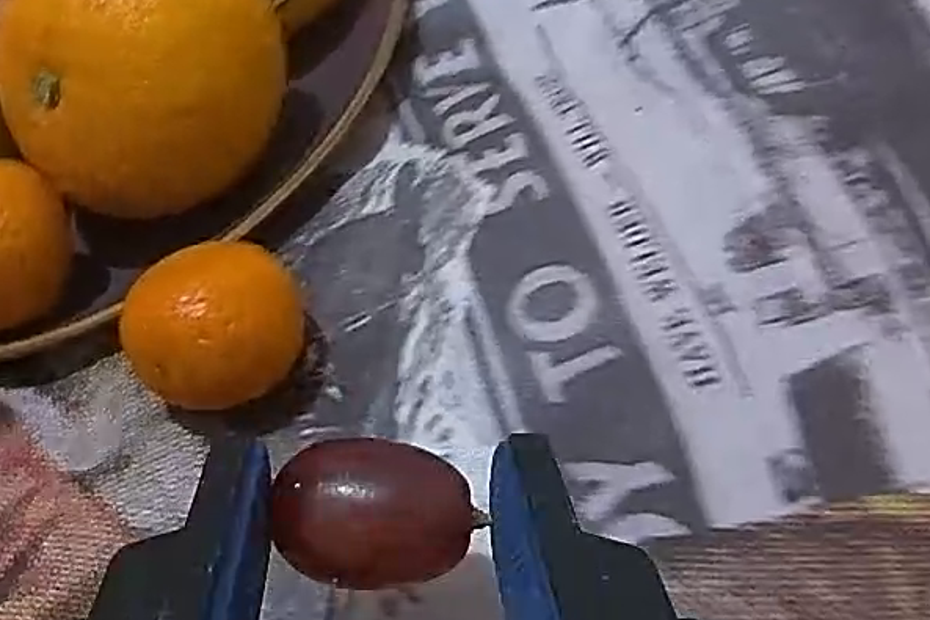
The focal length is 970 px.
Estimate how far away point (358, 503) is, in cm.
11.9
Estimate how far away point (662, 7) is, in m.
0.230
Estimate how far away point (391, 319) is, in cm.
18.4
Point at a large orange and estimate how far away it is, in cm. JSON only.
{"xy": [141, 51], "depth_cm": 18.3}
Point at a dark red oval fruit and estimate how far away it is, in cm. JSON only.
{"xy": [359, 510], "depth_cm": 11.9}
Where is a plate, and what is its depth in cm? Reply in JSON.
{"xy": [341, 57], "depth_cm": 23.7}
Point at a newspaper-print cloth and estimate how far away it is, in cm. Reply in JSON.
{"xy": [864, 135], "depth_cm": 19.1}
